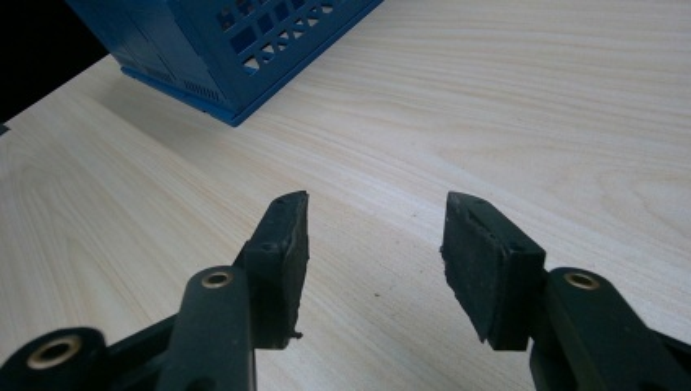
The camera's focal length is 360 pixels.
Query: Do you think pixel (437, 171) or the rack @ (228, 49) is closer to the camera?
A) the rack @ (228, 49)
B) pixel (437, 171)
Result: B
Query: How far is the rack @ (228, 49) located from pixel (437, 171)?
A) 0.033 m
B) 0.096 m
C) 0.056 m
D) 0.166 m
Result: D
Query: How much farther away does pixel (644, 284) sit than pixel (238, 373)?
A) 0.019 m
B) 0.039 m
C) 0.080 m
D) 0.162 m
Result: C
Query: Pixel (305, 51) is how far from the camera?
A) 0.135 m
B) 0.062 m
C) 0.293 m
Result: C
